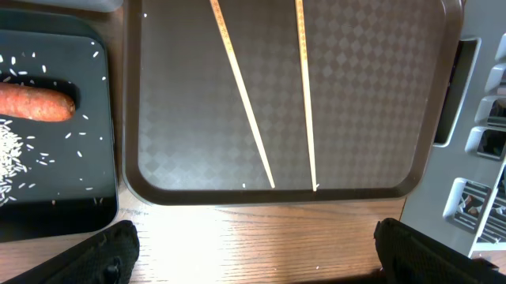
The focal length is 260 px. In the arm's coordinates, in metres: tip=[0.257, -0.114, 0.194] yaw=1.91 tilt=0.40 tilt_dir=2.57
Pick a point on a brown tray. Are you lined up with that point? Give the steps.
Brown tray: at (382, 42)
Where the gripper would land: (195, 135)
Offset right in the image ~ 0.239 m
Offset up in the image ~ 0.110 m
Image right, in the arm's axes = (cos(yaw), sin(yaw)) = (cos(1.91), sin(1.91)) = (-0.333, 0.943)
Image up, in the arm's axes = (-sin(yaw), cos(yaw)) = (-0.943, -0.333)
Move = offset right * image right + offset up * image up = 0.239 * (-0.333, 0.943) + 0.110 * (-0.943, -0.333) = (-0.183, 0.189) m
Goal = tip + move = (0.257, -0.114) + (-0.183, 0.189) = (0.074, 0.075) m
Distance to move = sqrt((-0.183)**2 + 0.189**2) = 0.263 m
Lined up (within 0.02 m)? 0.263 >= 0.02, so no
